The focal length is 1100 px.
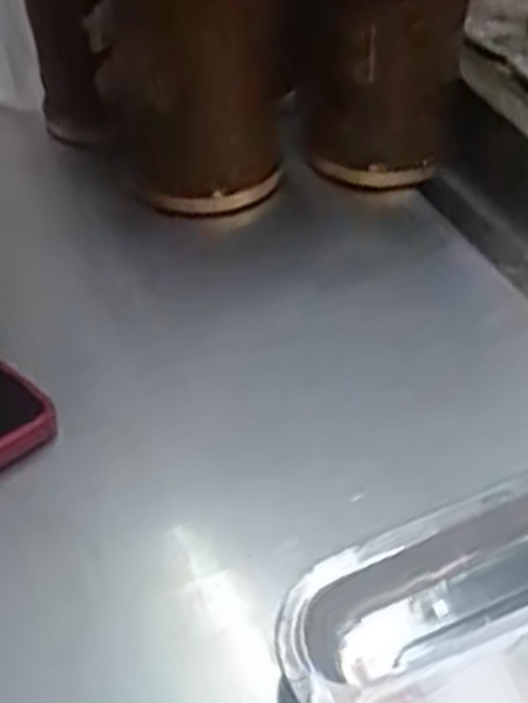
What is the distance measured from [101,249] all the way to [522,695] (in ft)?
1.180

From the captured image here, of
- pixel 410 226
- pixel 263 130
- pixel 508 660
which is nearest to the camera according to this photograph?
pixel 508 660

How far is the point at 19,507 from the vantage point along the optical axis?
1.551 feet

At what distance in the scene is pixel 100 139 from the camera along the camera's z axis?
701mm

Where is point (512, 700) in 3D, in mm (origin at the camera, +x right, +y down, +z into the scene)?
(88, 124, 378)

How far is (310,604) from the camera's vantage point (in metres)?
0.397

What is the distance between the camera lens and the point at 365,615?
40.1cm

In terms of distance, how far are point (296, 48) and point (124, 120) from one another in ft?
0.372

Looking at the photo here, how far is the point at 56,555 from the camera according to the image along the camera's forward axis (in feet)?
1.462

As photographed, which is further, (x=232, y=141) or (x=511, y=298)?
(x=232, y=141)

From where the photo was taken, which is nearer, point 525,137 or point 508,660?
point 508,660

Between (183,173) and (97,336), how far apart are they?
162 millimetres

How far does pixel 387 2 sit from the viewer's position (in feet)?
1.992

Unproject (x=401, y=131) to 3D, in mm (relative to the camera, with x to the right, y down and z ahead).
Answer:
(81, -129, 651)

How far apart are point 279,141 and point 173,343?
7.98 inches

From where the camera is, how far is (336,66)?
66.0 cm

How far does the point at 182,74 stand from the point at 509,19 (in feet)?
0.838

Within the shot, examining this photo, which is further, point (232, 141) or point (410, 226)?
point (232, 141)

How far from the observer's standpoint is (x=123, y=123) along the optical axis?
2.252 feet

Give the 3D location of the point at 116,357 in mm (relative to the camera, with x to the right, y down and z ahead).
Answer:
(-77, 4, 584)

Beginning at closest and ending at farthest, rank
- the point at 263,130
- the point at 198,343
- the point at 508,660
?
1. the point at 508,660
2. the point at 198,343
3. the point at 263,130

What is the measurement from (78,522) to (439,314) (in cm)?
21.8

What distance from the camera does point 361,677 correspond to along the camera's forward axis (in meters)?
0.386
